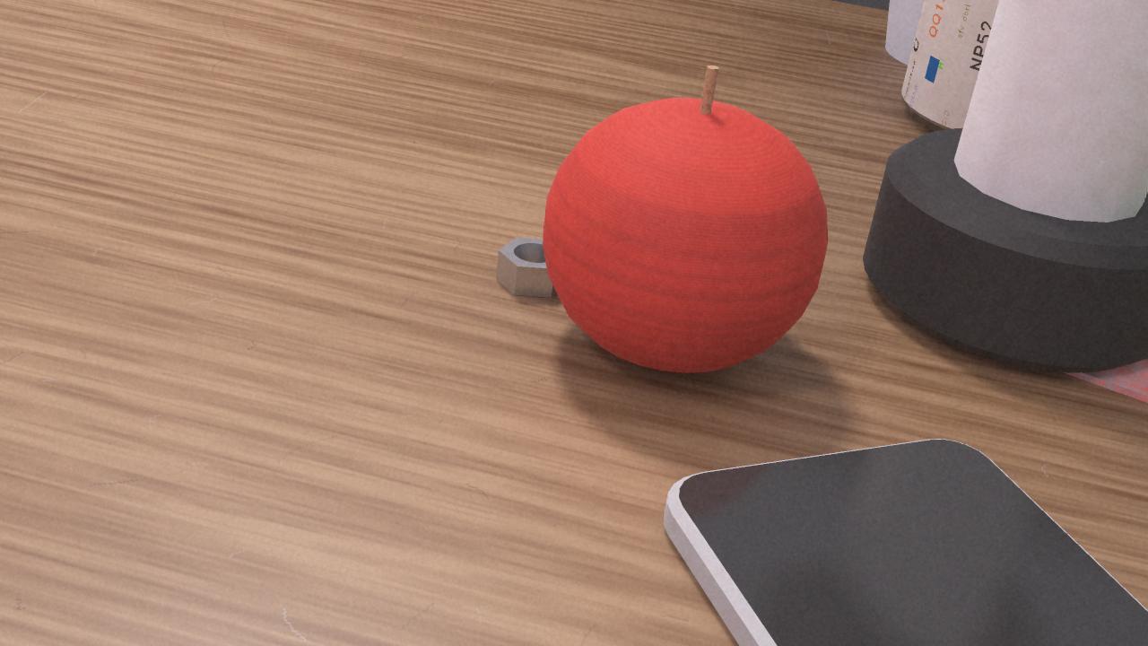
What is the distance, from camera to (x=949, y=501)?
9.70 inches

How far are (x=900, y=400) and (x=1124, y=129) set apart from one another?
82mm

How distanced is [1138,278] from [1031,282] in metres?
0.024

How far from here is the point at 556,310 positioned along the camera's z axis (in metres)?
0.311

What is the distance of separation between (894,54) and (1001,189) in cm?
23.8

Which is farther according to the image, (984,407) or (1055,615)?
(984,407)

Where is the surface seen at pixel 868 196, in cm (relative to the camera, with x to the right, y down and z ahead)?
(9.3, -4.0, 39.7)

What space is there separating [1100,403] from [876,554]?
0.342 feet

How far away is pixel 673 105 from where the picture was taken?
10.86 inches

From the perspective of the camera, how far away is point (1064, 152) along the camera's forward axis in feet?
0.970

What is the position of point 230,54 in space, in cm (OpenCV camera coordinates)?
(-12.1, -9.5, 44.4)

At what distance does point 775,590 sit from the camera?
218mm

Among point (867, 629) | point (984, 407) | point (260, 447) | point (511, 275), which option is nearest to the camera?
point (867, 629)

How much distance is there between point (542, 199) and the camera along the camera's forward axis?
367 mm

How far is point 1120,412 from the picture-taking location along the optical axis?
0.982ft

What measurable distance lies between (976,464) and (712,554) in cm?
6.8

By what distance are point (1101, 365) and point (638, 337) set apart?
0.121m

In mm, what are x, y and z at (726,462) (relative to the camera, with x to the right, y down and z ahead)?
(32, 29, 263)

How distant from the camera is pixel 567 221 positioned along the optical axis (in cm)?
27.0

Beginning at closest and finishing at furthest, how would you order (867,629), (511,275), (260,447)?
1. (867,629)
2. (260,447)
3. (511,275)

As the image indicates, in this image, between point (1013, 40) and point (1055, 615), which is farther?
point (1013, 40)

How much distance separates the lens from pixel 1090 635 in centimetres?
21.7

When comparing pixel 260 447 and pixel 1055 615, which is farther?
pixel 260 447
